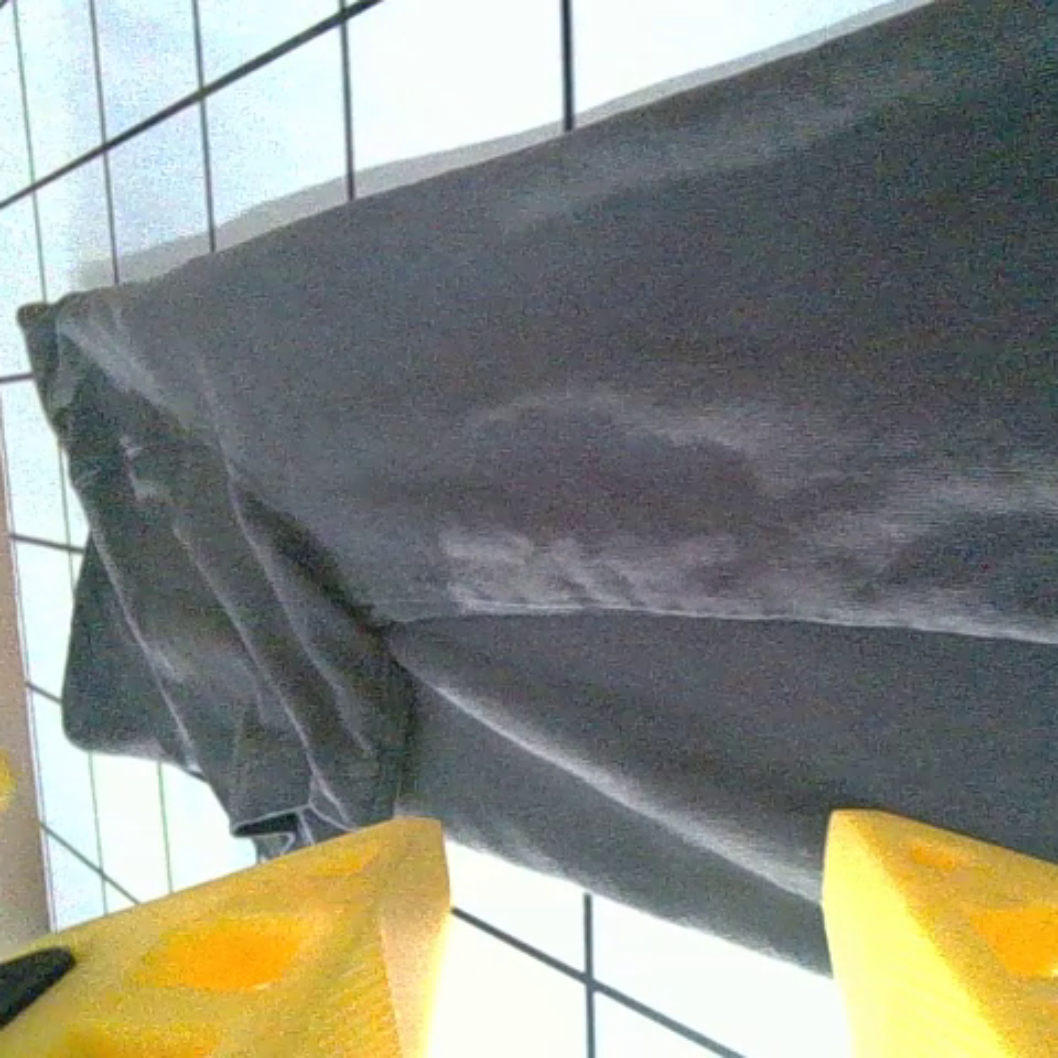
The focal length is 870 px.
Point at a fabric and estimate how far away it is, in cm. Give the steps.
Position in the image: (693, 474)
Endpoints: (668, 102), (682, 920)
Size in pixels = sqrt((682 - 668)**2 + (920 - 102)**2) = 818 px
Actual size ~ 20.6 cm
Distance from the camera = focal length * actual size / size in pixels = 870 * 20.6 / 818 = 21.9 cm
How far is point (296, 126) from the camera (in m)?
0.30
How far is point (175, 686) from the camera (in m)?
0.39
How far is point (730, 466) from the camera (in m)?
0.20
